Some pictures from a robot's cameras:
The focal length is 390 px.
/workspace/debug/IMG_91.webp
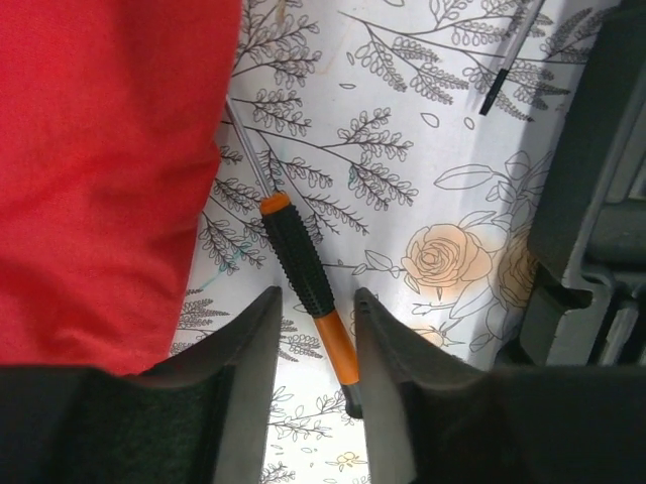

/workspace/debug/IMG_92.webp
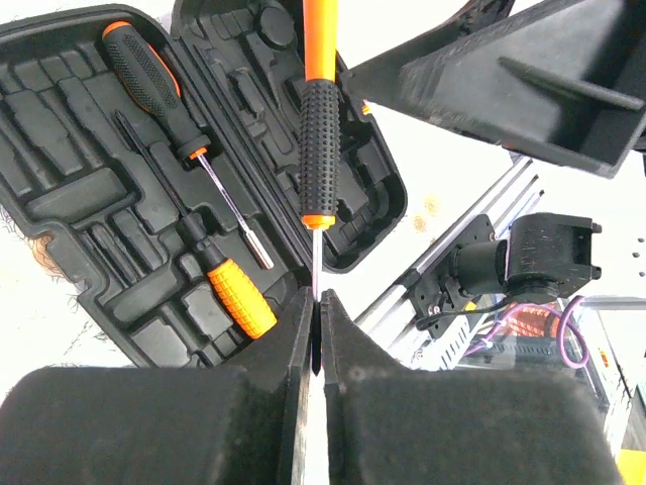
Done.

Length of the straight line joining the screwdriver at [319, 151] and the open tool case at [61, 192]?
0.20 metres
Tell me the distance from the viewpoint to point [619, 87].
0.13 metres
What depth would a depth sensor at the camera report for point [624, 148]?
0.13 metres
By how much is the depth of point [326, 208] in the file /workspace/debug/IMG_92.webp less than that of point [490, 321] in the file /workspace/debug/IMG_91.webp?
0.04 metres
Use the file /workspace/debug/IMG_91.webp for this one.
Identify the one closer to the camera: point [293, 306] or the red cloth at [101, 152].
the red cloth at [101, 152]
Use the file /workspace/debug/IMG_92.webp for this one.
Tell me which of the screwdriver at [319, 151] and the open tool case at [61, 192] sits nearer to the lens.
the screwdriver
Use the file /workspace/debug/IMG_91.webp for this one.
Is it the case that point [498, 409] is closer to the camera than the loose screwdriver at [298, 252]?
yes
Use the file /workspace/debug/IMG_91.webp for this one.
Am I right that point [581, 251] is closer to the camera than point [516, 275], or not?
yes
